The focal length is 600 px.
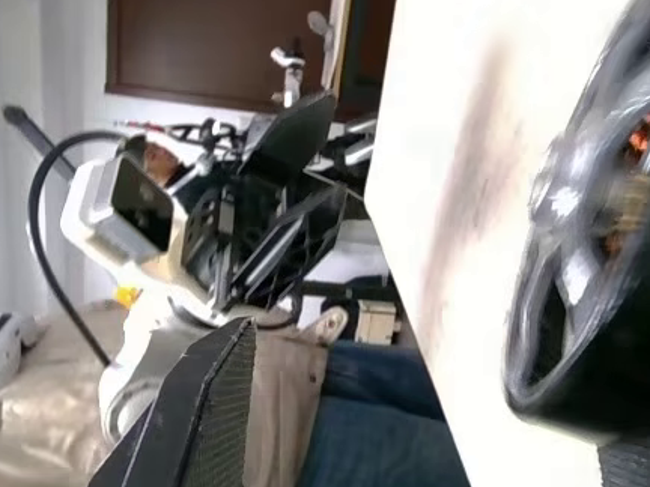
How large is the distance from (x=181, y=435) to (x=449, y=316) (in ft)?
1.024

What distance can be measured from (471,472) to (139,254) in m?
0.196

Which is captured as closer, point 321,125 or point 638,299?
point 638,299

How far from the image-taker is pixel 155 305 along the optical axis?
32.5cm

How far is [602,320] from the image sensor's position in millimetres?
68

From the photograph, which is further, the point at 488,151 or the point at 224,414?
the point at 488,151

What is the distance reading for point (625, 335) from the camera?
6.8 centimetres

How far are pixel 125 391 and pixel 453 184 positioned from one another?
228 millimetres

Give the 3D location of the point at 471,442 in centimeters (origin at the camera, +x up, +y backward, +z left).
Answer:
(-10.4, -30.8, -7.7)

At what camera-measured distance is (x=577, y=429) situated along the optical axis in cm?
7.7

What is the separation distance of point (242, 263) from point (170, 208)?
0.045 metres

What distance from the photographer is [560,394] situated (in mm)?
73

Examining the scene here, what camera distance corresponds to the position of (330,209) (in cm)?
24.5

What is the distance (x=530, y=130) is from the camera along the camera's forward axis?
27.5cm

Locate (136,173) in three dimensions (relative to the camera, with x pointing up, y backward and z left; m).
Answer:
(0.032, -0.274, 0.085)

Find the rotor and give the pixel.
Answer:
(644,178)

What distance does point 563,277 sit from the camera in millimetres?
85
